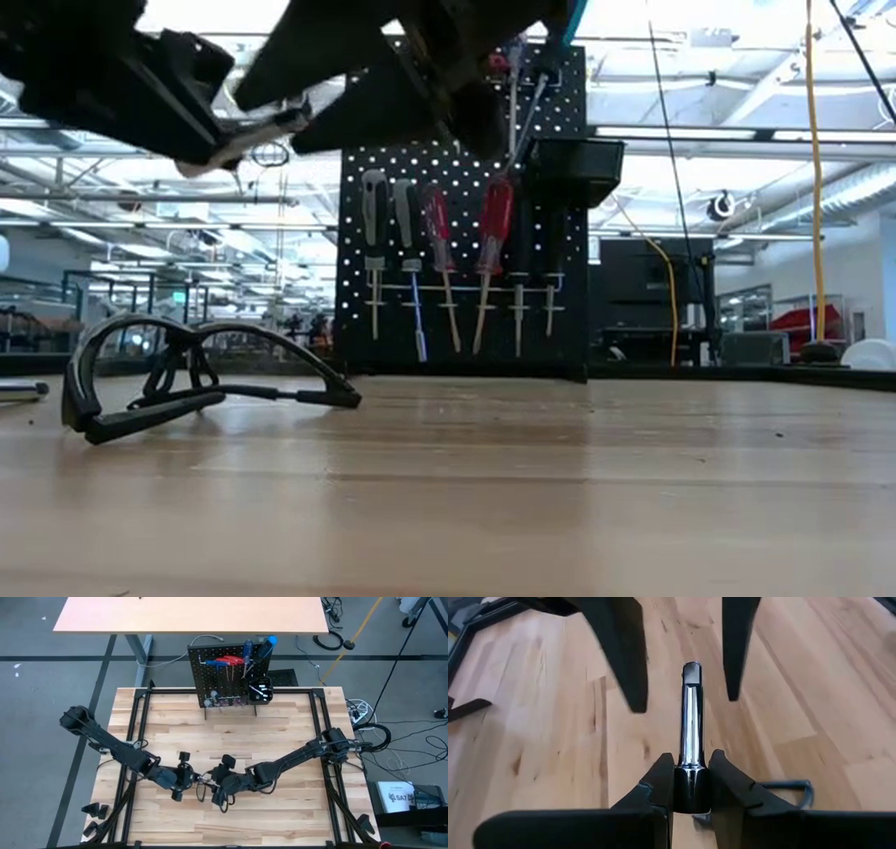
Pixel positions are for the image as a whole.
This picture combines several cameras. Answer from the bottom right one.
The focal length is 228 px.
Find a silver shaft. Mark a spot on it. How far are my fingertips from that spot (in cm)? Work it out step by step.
Where the fingertips would meet: at (694, 764), depth ≈ 11.0 cm
Silver shaft: at (689, 702), depth ≈ 10.7 cm
Forward = object depth - fingertip depth = 10.7 - 11.0 = -0.3 cm
Right of the fingertips ≈ -0.3 cm
Down from the fingertips ≈ -3.0 cm
Total distance = √(forward² + right² + down²) = √((-0.3)² + (-0.3)² + (-3.0)²) = 3.0 cm
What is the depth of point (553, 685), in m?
0.369
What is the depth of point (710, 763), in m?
0.093
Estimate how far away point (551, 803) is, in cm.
26.1
